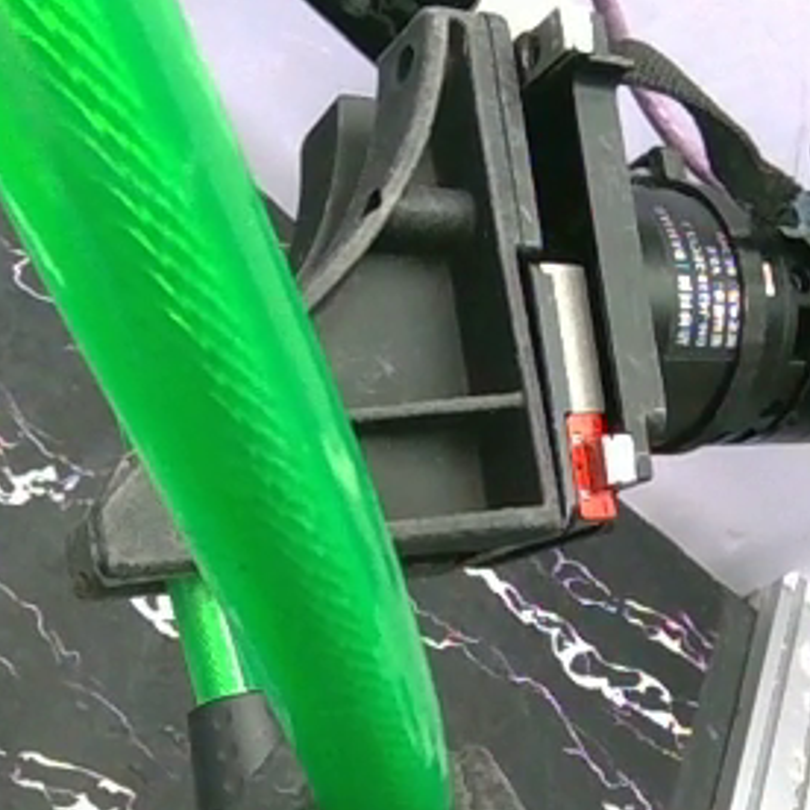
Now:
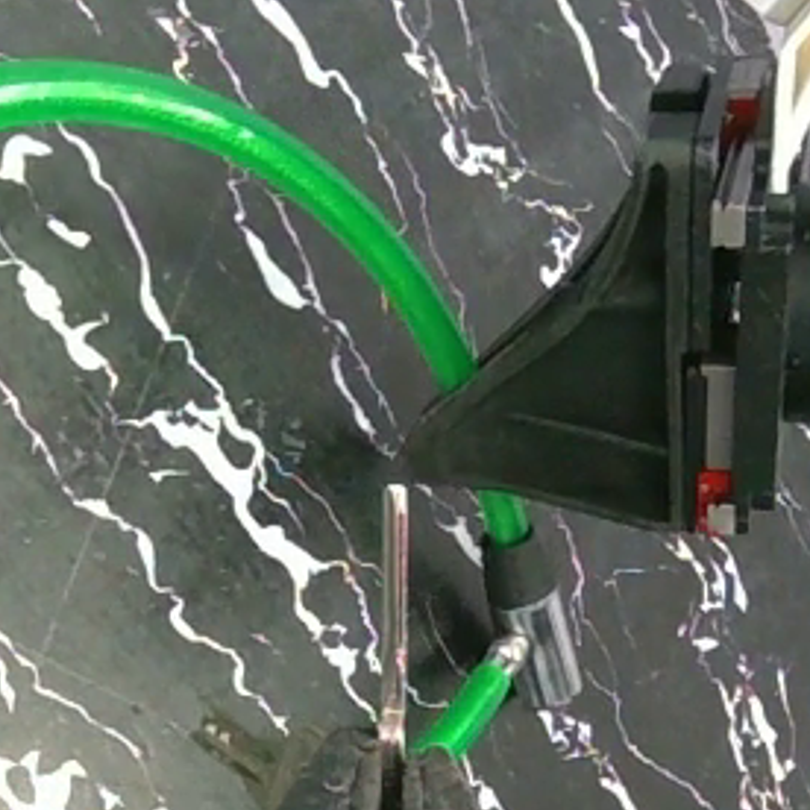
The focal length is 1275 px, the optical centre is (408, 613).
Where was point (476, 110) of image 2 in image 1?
[15, 446]
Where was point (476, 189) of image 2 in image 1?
[30, 512]
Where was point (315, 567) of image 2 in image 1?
out of view
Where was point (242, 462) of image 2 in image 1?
out of view
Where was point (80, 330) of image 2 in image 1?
out of view
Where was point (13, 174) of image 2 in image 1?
out of view
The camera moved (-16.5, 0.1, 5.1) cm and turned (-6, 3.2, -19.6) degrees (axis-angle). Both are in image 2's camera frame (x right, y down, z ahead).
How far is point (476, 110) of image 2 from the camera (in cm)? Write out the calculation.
Same point in image 1: (15, 446)
Lens distortion: small
Corrected for the turn = (15, 446) rotated by (6, -3.2, 19.6) degrees = (32, 165)
Parallax in x = 32 − 476 = -444 px
Pixels from centre = 32 − 408 = -376 px
Depth = (focal length × move right − pixels from centre × move ahead) / parallax = (1275 × (-16.5) − (-376) × 5.1) / (-444) = (-21037.5 − (-1917.6)) / (-444) = -19119.9 / (-444) = 43.1 cm
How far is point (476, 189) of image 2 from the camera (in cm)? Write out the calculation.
Same point in image 1: (30, 512)
Lens distortion: small
Corrected for the turn = (30, 512) rotated by (6, -3.2, 19.6) degrees = (26, 237)
Parallax in x = 26 − 476 = -450 px
Pixels from centre = 26 − 408 = -382 px
Depth = (focal length × move right − pixels from centre × move ahead) / parallax = (1275 × (-16.5) − (-382) × 5.1) / (-450) = (-21037.5 − (-1948.2)) / (-450) = -19089.3 / (-450) = 42.4 cm
